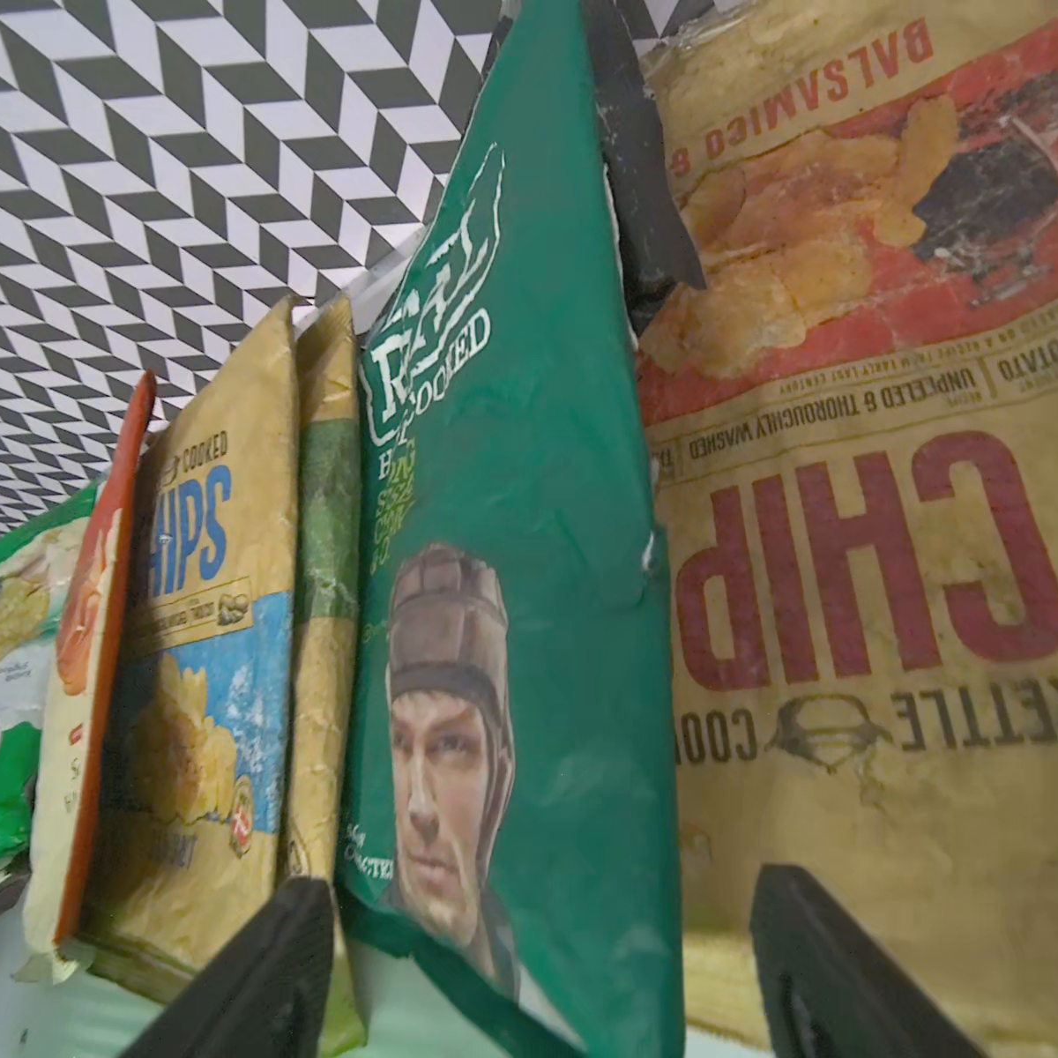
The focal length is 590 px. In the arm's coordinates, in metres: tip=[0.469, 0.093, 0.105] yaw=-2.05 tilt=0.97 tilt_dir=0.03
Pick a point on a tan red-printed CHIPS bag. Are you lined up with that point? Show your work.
Tan red-printed CHIPS bag: pixel (944, 551)
Spot straight below the gripper: (608, 863)
Offset right in the image ≈ 0.071 m
Offset up in the image ≈ 0.064 m
Image right, in the arm's axes = (cos(yaw), sin(yaw)) = (cos(-2.05), sin(-2.05)) = (-0.461, -0.887)
Image up, in the arm's axes = (-sin(yaw), cos(yaw)) = (0.887, -0.461)
Move = offset right × image right + offset up × image up = 0.071 × (-0.461, -0.887) + 0.064 × (0.887, -0.461) = (0.024, -0.092) m
New position = tip + move = (0.469, 0.093) + (0.024, -0.092) = (0.493, 0.001) m
Length of the move = √(0.024² + (-0.092)²) = 0.095 m
Lined up (within 0.02 m)? 0.095 ≥ 0.02, so no
